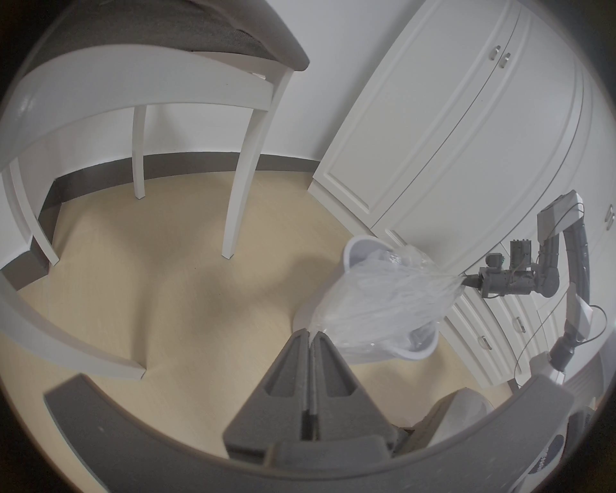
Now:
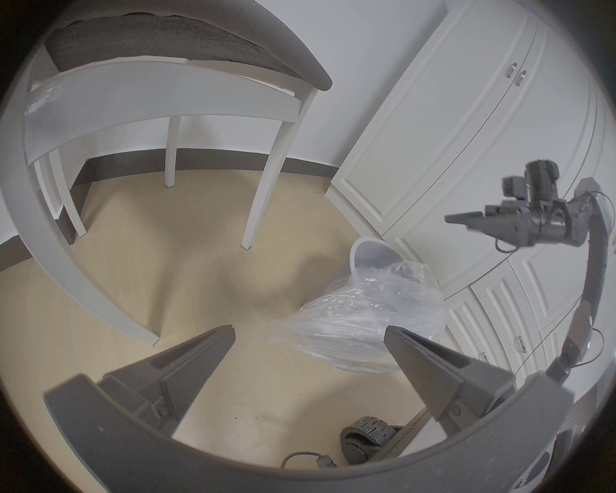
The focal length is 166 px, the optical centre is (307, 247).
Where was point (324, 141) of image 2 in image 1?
[303, 134]
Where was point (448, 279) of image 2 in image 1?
[442, 267]
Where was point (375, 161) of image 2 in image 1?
[358, 152]
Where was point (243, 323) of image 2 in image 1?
[233, 342]
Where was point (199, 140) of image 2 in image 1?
[168, 143]
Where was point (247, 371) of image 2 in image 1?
[245, 394]
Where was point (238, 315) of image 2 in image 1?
[227, 334]
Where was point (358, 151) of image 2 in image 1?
[339, 142]
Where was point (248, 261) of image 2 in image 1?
[231, 272]
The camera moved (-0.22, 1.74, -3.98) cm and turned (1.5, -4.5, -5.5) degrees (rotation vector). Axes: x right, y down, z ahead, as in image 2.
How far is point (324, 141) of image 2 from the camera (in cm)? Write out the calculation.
Same point in image 1: (303, 134)
Lens distortion: too large to triangulate
Depth by eye: about 85.3 cm
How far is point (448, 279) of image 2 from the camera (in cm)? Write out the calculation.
Same point in image 1: (442, 267)
Lens distortion: too large to triangulate
Depth by eye: about 54.8 cm
